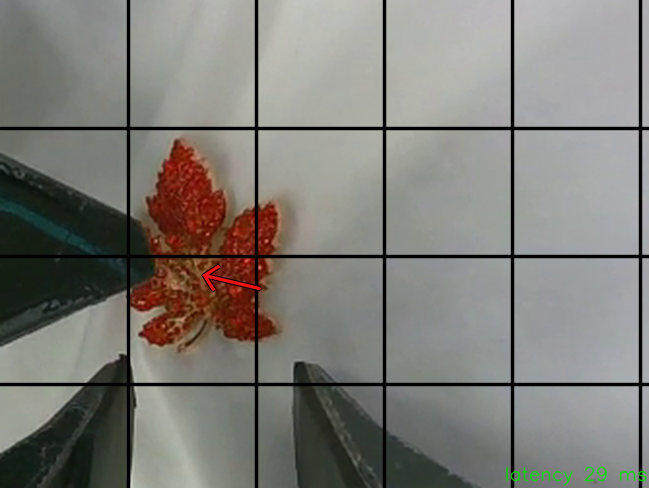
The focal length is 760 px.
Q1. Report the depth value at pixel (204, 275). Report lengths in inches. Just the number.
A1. 7

